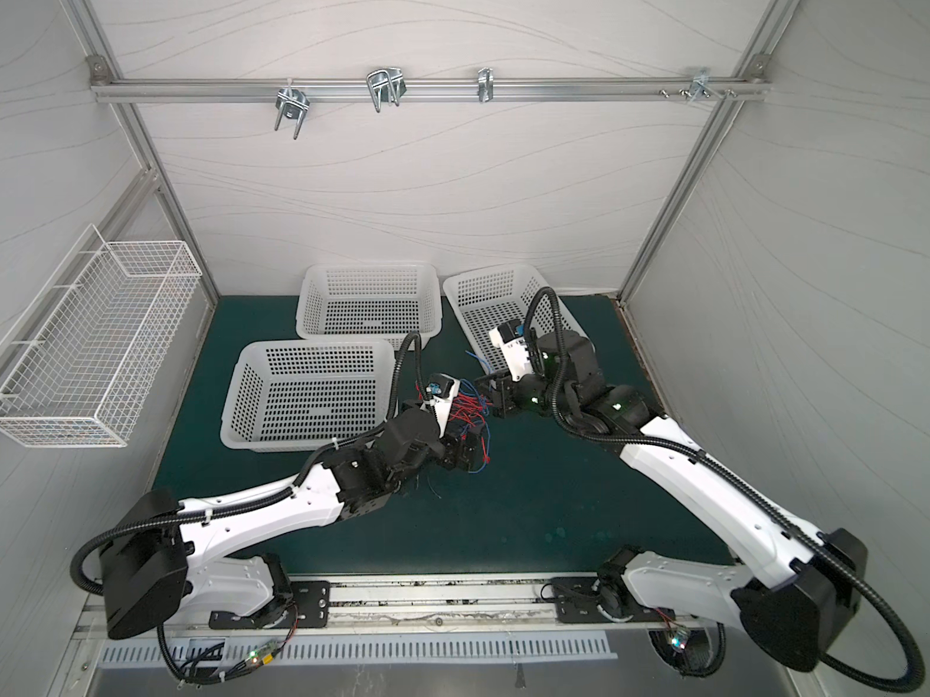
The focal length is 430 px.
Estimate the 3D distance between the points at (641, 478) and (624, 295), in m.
0.868
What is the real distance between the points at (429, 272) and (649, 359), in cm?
64.1
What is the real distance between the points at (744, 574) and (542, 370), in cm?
32.2
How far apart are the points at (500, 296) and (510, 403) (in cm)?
60.9
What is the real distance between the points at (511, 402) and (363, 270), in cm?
67.0
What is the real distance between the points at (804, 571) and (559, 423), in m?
0.257
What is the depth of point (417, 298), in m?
1.231
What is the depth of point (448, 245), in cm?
116.3
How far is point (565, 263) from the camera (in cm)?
119.1
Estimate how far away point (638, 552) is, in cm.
67.0
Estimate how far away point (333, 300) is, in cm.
122.6
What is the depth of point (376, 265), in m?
1.196
